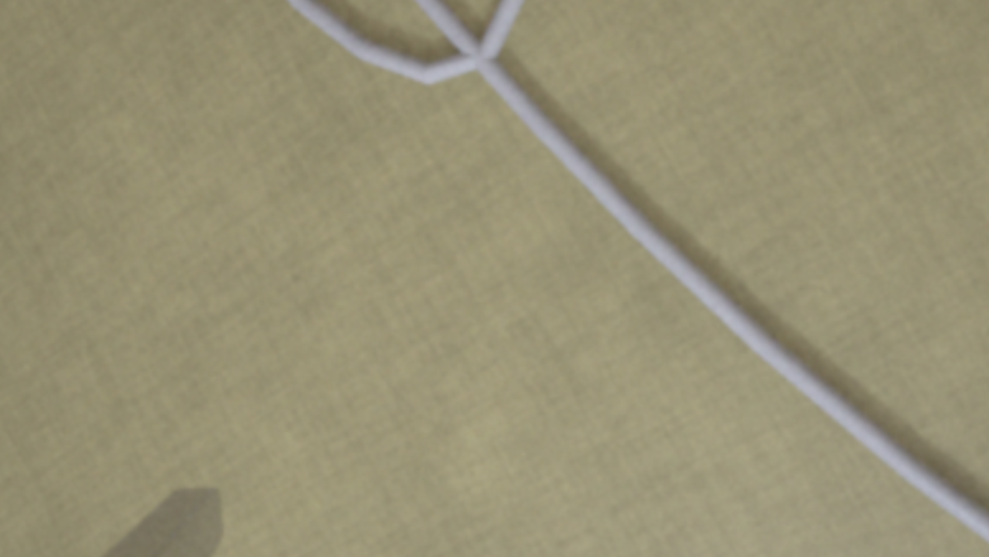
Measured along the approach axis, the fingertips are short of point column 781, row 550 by eight centimetres.
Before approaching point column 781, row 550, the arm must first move four centimetres right and six centimetres down.
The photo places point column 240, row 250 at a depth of twenty-three centimetres.
